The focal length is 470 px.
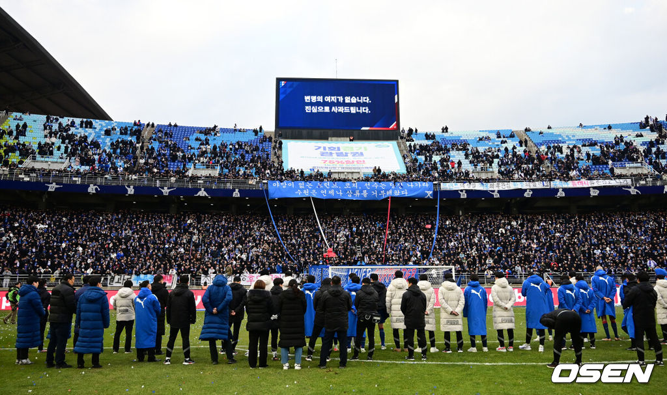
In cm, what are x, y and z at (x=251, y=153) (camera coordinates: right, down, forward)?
(-786, -416, 4456)

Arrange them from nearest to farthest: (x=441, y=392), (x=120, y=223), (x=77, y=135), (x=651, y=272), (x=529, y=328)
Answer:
(x=441, y=392)
(x=529, y=328)
(x=651, y=272)
(x=120, y=223)
(x=77, y=135)

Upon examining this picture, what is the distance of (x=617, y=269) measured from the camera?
1218 inches

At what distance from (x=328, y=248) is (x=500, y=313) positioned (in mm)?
21787

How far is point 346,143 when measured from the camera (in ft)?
151

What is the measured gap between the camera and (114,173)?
38.0m

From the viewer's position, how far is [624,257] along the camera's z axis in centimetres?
3334

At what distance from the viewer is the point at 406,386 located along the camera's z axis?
784 cm

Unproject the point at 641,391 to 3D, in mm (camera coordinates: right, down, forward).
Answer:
(4779, 3008, 7238)

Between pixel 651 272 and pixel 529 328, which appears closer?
pixel 529 328

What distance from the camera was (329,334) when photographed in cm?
965

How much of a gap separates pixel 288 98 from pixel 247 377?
39050mm

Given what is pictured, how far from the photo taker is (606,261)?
3294 centimetres

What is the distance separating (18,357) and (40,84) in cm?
4698

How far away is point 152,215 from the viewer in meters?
37.9

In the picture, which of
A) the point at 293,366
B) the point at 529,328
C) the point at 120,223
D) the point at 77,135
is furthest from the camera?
the point at 77,135

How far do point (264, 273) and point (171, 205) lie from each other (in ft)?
100

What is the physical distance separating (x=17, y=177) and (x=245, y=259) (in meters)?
17.9

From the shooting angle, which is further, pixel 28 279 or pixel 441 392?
pixel 28 279

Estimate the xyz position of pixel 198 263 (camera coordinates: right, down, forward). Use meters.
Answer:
(-9.19, 4.52, 31.77)

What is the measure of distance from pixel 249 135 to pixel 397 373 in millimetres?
41844

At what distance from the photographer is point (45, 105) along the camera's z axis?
5181cm

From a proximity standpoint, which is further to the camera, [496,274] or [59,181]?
[59,181]
